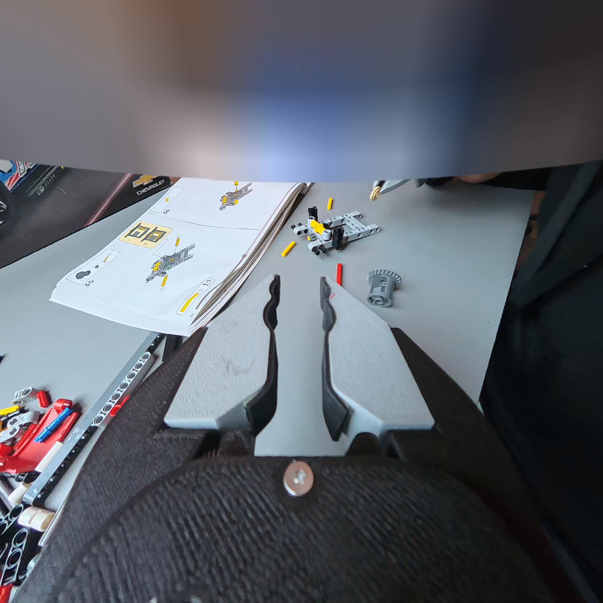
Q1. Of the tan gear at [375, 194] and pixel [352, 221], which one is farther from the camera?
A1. Pixel [352, 221]

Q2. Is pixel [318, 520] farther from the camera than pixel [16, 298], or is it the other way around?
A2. Pixel [16, 298]

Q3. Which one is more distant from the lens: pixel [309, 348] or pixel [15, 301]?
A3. Pixel [15, 301]

